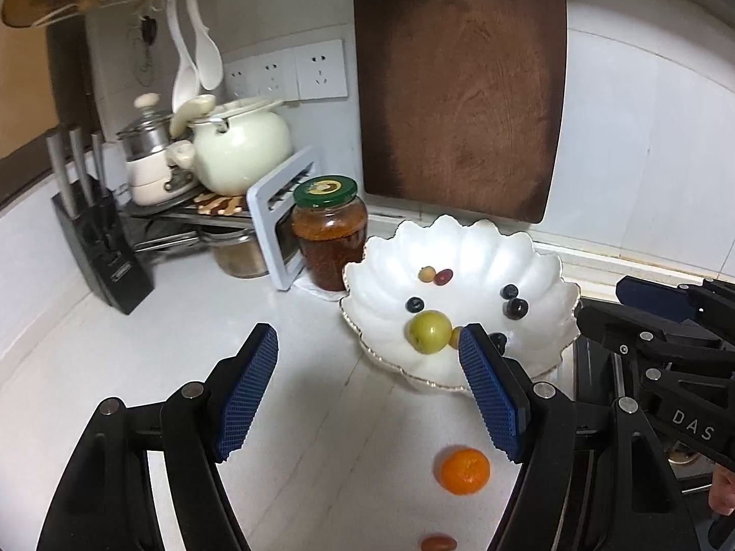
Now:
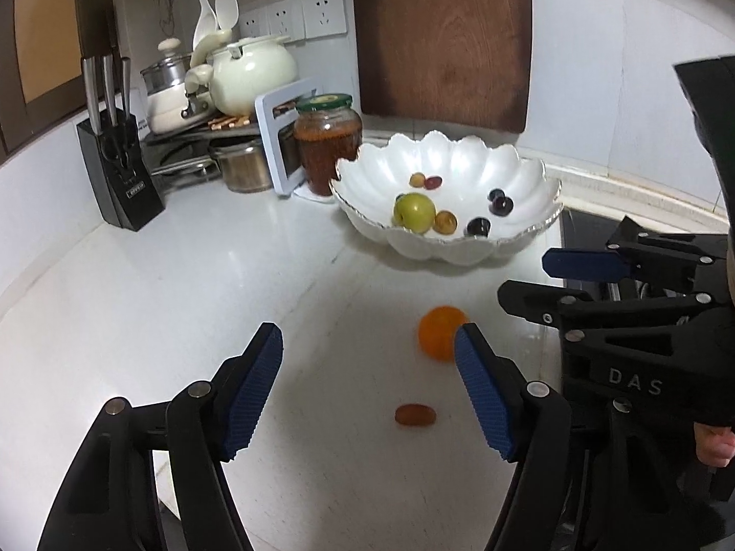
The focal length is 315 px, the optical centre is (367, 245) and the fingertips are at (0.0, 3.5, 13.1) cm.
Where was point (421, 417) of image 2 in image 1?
[444, 547]
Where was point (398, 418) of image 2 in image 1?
[424, 548]
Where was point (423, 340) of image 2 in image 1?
[443, 477]
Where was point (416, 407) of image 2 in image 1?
[439, 538]
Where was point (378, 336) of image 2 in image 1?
[400, 470]
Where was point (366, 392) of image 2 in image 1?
[393, 524]
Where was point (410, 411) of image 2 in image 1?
[435, 543]
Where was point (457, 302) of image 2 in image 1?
[476, 440]
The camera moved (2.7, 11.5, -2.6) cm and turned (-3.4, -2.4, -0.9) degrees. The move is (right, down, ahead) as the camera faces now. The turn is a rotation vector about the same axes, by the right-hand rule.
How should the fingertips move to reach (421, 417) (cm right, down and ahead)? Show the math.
In image 1: (444, 547)
Lens distortion: too large to triangulate
Estimated depth ≈ 19.7 cm
Right of the camera ≈ 3.8 cm
Down from the camera ≈ 12.2 cm
From the fingertips = (right, down, depth) − fingertips = (3.8, 12.2, 19.7) − (0.0, 3.5, 13.1) = (3.8, 8.7, 6.6) cm
Would the fingertips close on that exact spot? no
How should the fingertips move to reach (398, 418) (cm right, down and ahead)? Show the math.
In image 1: (424, 548)
Lens distortion: too large to triangulate
Estimated depth ≈ 20.1 cm
Right of the camera ≈ 2.2 cm
Down from the camera ≈ 12.4 cm
From the fingertips = (right, down, depth) − fingertips = (2.2, 12.4, 20.1) − (0.0, 3.5, 13.1) = (2.2, 8.9, 7.0) cm
Would the fingertips close on that exact spot? no
